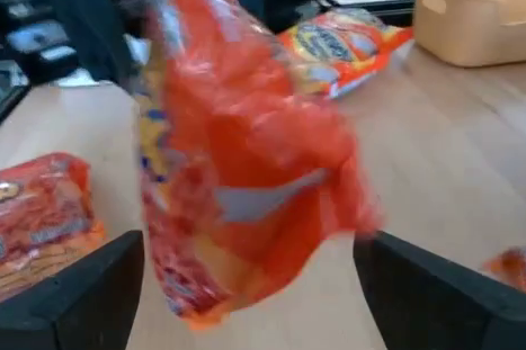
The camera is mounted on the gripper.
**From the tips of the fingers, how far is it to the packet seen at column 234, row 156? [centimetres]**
The distance from the fingertips to the packet seen at column 234, row 156 is 3 centimetres.

